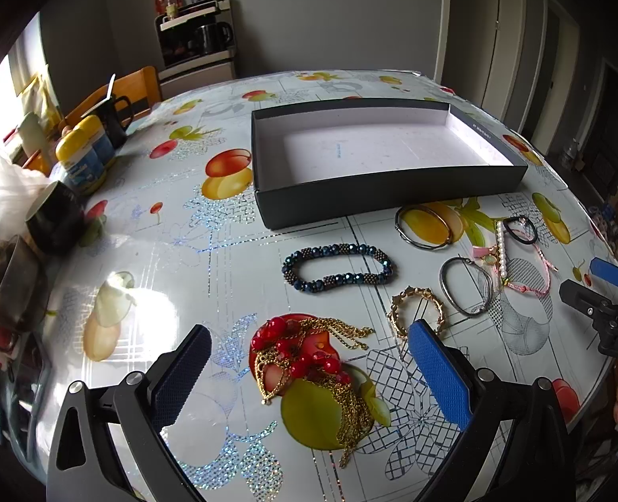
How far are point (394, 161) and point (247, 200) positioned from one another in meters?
0.160

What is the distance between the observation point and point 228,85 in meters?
0.496

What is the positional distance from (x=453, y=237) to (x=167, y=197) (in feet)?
0.951

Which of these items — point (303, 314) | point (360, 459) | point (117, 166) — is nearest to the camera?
point (360, 459)

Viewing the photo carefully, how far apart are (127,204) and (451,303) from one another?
35.2 cm

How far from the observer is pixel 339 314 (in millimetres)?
150

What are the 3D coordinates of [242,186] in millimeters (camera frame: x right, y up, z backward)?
(-66, 64, -233)

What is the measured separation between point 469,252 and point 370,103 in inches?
9.09

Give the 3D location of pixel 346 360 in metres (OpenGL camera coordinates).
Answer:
(0.022, -0.064, -0.132)

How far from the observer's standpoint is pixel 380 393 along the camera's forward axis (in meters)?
0.118

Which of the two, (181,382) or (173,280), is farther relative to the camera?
(173,280)

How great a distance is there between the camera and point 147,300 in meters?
0.161

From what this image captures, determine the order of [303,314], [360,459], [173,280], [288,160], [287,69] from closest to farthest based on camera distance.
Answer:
[360,459]
[303,314]
[173,280]
[288,160]
[287,69]

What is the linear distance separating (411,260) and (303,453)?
148 millimetres

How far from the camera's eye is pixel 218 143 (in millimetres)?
300

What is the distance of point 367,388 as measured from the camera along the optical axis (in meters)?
0.121

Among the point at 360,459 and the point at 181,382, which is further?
the point at 360,459

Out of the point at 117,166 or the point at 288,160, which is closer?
the point at 288,160

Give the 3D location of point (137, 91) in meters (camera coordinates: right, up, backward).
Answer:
(-0.517, 0.484, -0.481)

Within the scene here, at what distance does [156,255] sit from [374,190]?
7.60 inches

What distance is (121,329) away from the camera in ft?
0.479

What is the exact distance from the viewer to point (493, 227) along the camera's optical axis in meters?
0.186

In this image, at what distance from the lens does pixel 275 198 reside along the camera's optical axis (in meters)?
0.167
